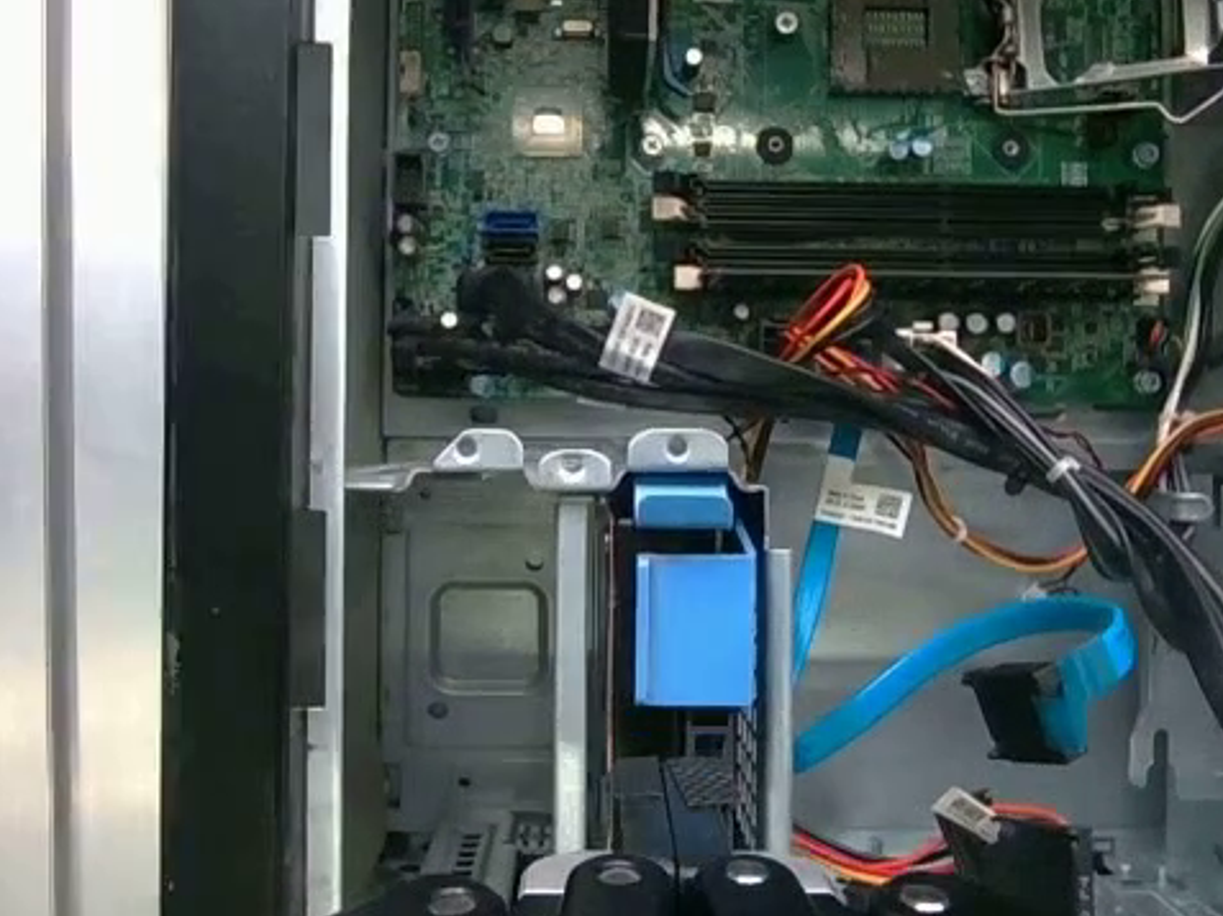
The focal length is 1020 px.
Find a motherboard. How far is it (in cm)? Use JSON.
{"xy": [703, 19], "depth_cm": 31.9}
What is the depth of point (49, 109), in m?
0.333
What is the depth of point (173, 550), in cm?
15.7
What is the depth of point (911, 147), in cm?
31.3
